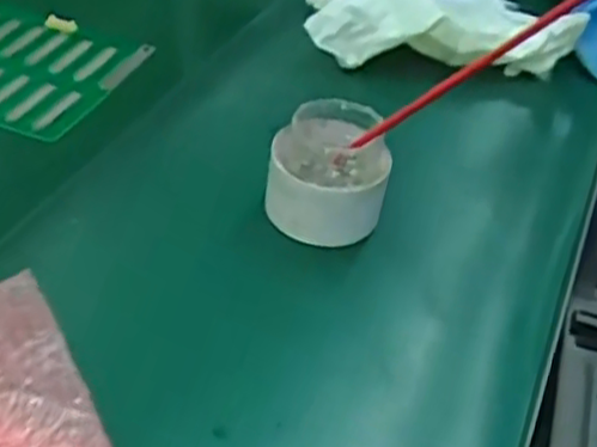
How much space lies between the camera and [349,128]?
0.595m

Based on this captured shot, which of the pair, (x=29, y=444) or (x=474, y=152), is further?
(x=474, y=152)

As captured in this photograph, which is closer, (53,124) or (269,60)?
(53,124)

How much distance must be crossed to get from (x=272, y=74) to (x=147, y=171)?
28.5cm

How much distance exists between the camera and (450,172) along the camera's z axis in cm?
74.7

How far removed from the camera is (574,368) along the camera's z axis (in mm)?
771

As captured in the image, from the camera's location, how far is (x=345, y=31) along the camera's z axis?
80.0cm

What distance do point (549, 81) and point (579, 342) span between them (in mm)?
273

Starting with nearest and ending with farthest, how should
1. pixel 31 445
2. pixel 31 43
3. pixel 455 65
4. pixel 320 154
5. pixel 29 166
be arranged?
pixel 31 445
pixel 320 154
pixel 29 166
pixel 31 43
pixel 455 65

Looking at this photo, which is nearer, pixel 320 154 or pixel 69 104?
pixel 320 154

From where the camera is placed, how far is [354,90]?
0.794 m

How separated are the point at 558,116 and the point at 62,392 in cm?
58.0

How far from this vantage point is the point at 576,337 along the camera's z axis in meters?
0.783

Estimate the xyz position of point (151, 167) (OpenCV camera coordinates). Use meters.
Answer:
(-0.114, -0.043, 0.616)

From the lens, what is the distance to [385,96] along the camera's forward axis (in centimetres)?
79.5

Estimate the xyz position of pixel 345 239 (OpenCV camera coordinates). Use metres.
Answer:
(0.033, 0.012, 0.571)

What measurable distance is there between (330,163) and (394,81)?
287mm

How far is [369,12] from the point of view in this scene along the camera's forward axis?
29.93 inches

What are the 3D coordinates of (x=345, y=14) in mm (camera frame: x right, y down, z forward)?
(45, -203, 776)

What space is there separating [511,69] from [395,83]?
12.2 cm

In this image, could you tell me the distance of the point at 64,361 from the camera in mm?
421

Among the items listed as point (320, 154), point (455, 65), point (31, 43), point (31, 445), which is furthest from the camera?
point (455, 65)

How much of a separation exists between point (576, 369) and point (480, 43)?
1.108 ft
